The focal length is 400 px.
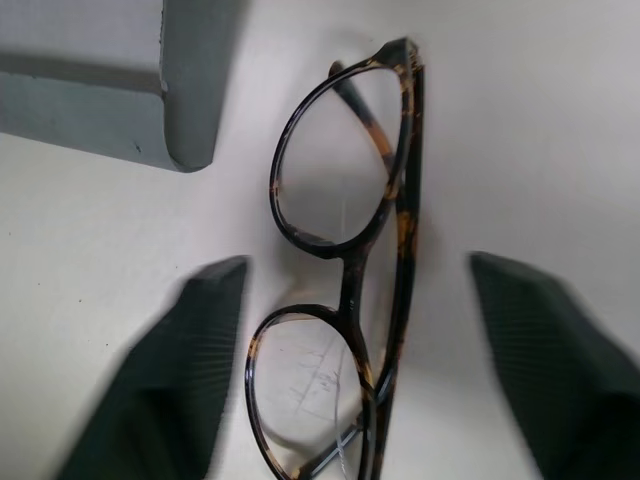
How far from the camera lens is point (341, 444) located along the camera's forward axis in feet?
0.401

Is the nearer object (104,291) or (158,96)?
(158,96)

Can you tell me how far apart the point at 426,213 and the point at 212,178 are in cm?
7.3

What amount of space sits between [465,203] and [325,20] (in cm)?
7.5

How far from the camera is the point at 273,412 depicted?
5.12 inches

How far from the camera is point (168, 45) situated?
105mm

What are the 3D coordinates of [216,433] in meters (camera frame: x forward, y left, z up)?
(0.076, 0.020, -0.038)

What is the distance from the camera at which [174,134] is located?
11.5 cm

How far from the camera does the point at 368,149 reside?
0.123 meters

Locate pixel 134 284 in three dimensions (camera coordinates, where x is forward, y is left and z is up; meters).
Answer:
(0.144, 0.068, -0.017)

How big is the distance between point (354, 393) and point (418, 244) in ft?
0.167

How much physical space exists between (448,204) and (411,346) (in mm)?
44

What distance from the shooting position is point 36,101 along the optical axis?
125 millimetres

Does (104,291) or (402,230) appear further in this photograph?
(104,291)

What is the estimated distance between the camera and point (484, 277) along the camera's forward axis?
92 millimetres

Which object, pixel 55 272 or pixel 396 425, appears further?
pixel 55 272

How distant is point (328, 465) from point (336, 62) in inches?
5.08

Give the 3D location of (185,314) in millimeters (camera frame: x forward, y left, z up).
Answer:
(72, 24, -14)

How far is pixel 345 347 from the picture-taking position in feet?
0.407

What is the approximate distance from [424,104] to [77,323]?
0.148m

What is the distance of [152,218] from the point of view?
14.3 cm
